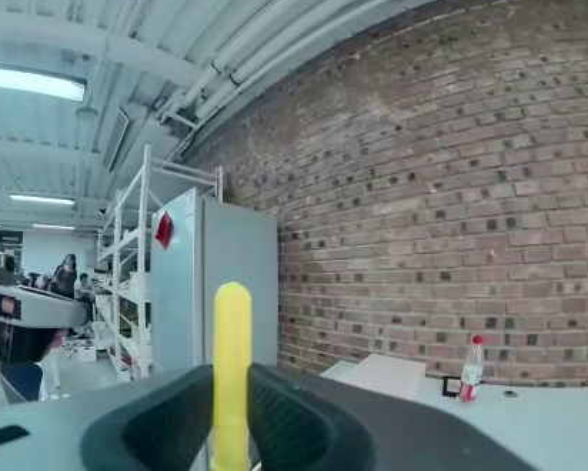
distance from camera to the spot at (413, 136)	95.0 cm.
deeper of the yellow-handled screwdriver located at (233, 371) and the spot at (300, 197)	The spot at (300, 197).
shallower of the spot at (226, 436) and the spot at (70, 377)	The spot at (226, 436).
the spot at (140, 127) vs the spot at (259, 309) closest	The spot at (259, 309).
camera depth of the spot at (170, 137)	190.8 cm.
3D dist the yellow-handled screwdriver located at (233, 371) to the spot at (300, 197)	121.7 cm.
